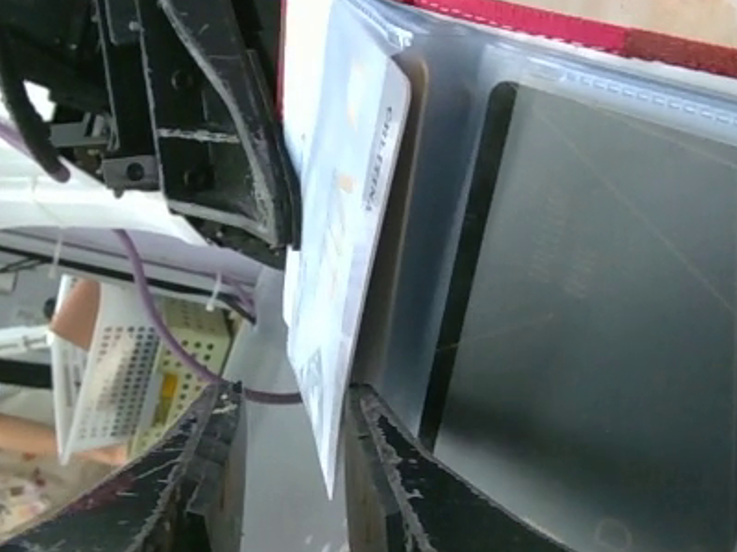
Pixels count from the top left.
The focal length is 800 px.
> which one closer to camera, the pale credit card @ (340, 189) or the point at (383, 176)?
The point at (383, 176)
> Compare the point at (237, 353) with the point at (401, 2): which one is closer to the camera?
The point at (401, 2)
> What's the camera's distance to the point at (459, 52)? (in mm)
135 mm
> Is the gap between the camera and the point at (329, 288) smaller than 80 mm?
No
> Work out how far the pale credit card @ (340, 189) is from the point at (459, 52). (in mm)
37 mm
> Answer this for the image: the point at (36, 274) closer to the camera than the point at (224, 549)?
No
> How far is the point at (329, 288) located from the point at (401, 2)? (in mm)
58 mm
